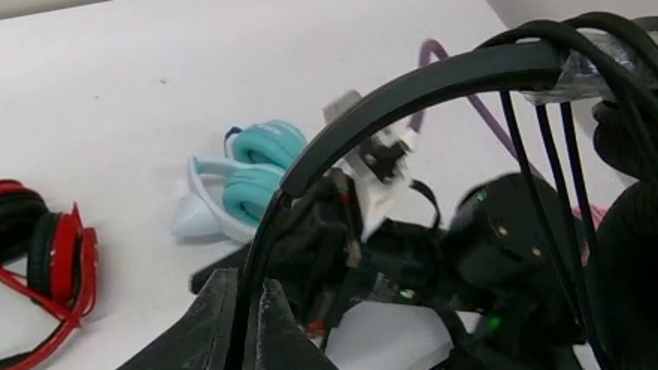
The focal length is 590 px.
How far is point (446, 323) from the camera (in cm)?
62.5
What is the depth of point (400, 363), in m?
0.604
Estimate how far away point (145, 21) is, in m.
0.749
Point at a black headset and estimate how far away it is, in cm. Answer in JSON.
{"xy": [657, 299], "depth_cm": 16.1}
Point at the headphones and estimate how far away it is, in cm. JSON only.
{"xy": [263, 149], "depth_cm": 61.0}
